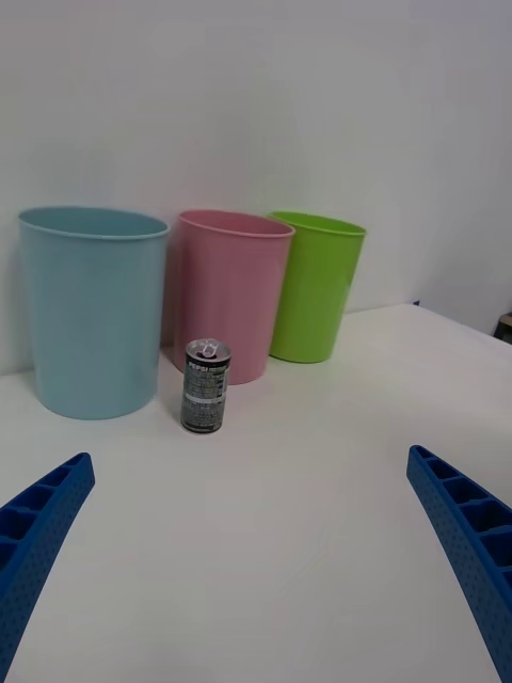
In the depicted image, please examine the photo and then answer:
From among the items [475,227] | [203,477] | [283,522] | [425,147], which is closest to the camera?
[283,522]

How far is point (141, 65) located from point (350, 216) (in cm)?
45.8

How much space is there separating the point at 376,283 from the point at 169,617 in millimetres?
812

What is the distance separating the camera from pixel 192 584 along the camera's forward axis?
0.32 meters

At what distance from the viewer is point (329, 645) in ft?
0.95

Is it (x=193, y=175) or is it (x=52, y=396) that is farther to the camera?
(x=193, y=175)

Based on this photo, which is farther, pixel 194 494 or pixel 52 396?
pixel 52 396

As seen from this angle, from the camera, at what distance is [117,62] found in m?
0.49

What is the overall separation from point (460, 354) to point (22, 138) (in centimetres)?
78.7

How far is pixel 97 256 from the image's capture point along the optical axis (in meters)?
0.41

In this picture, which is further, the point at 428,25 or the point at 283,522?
the point at 428,25

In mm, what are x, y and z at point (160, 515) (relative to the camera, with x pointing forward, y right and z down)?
(377, -85, 156)

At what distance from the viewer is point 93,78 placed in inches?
18.98

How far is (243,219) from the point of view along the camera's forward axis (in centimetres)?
64.5

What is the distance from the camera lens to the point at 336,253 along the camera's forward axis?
61.8 centimetres

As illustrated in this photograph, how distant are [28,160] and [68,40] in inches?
5.39

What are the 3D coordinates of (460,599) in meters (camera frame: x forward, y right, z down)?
(0.336, 0.167, 0.207)

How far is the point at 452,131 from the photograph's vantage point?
877 millimetres

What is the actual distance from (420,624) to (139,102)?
61.5cm

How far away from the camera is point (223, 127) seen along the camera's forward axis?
59.5cm

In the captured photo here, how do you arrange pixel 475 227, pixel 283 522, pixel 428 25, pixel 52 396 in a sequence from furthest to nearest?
pixel 475 227
pixel 428 25
pixel 52 396
pixel 283 522

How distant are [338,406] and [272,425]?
0.372 ft

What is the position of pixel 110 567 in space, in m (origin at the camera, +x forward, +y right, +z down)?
(0.325, -0.112, 0.174)
